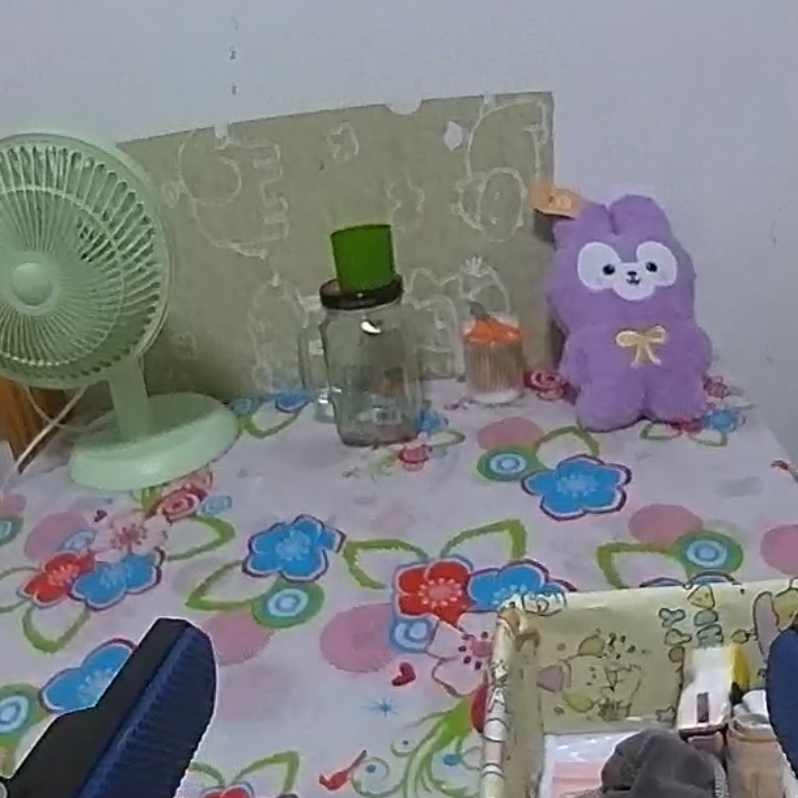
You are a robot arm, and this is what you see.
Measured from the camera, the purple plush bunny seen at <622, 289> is sixty-nine centimetres away.
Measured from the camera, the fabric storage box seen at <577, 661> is thirty-six centimetres away.
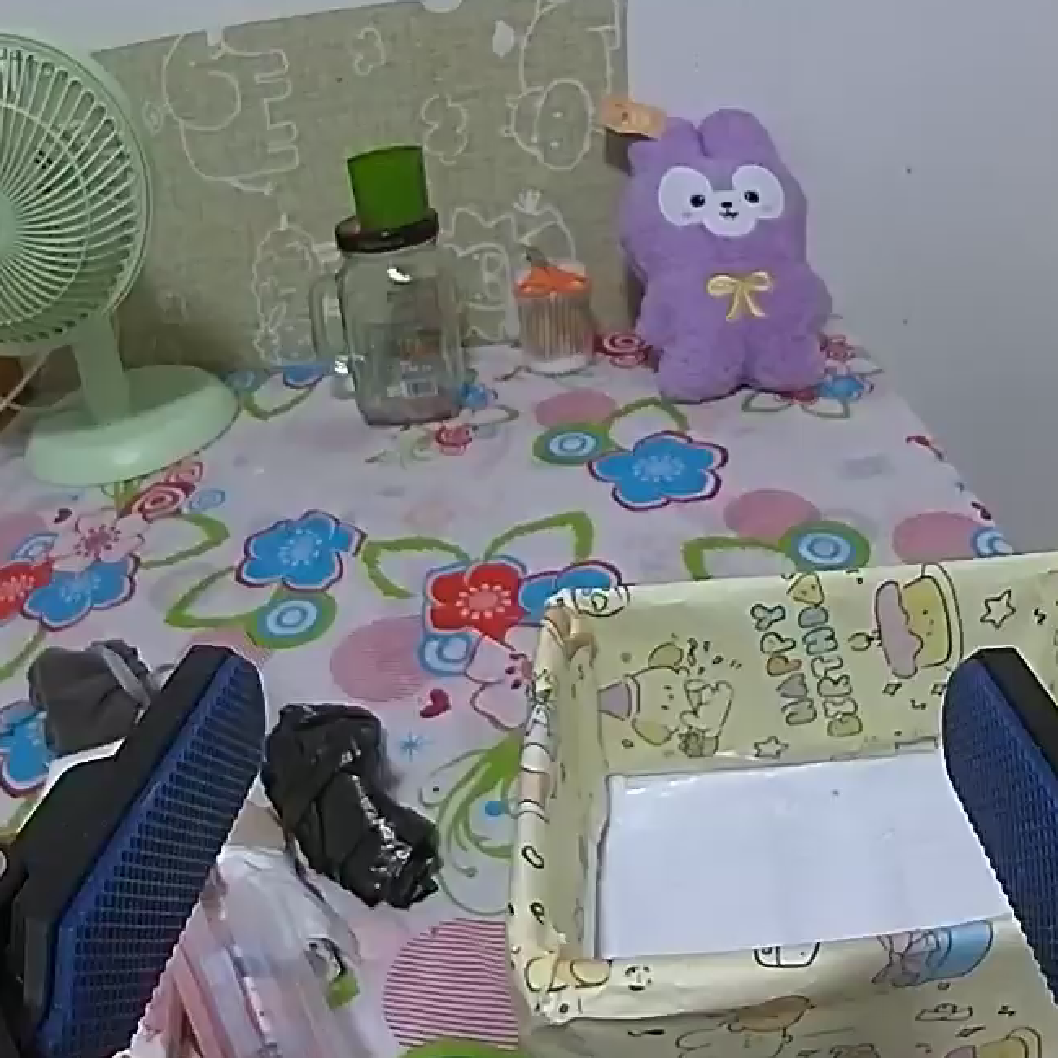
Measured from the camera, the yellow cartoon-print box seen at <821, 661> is thirty-four centimetres away.
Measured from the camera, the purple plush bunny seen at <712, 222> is sixty-nine centimetres away.
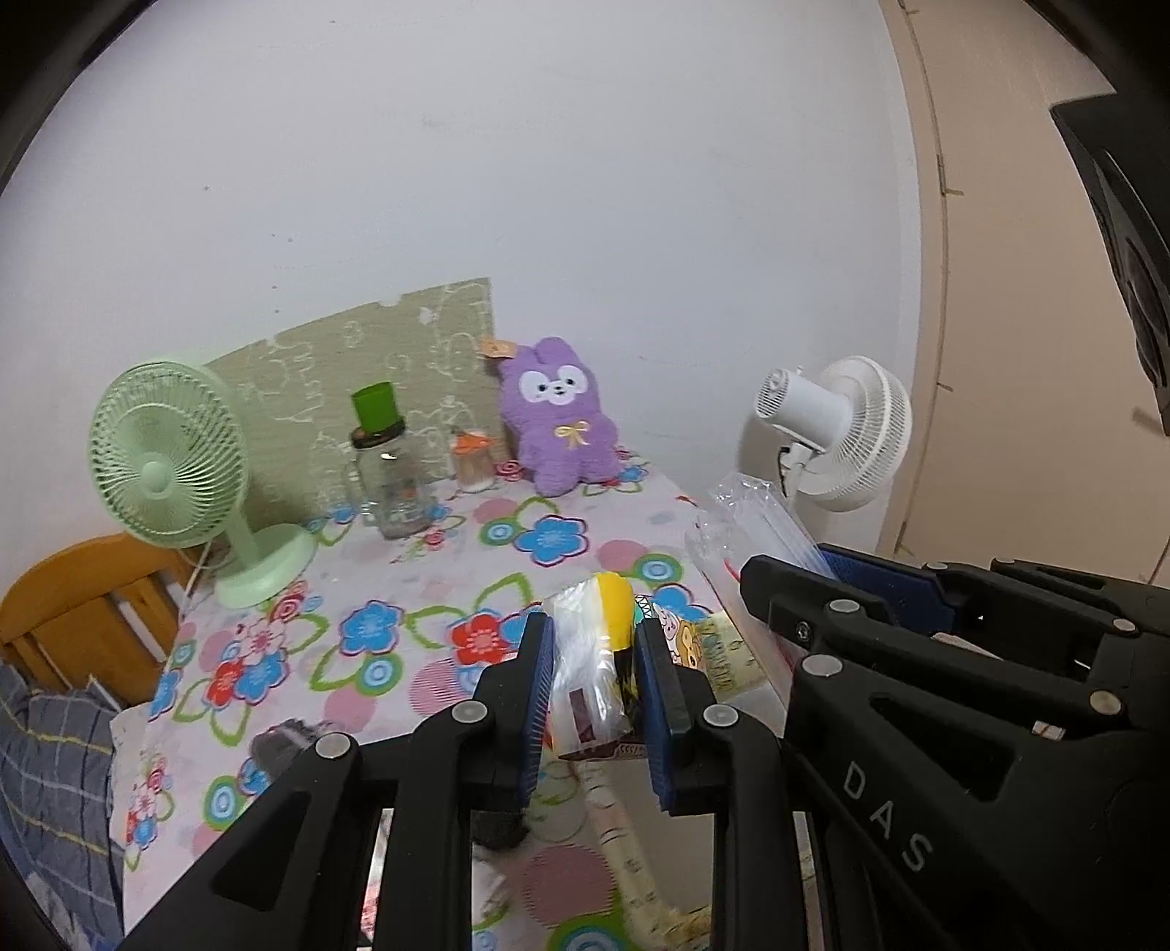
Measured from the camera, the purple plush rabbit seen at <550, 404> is fifty-seven centimetres away.
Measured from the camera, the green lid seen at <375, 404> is forty-six centimetres away.
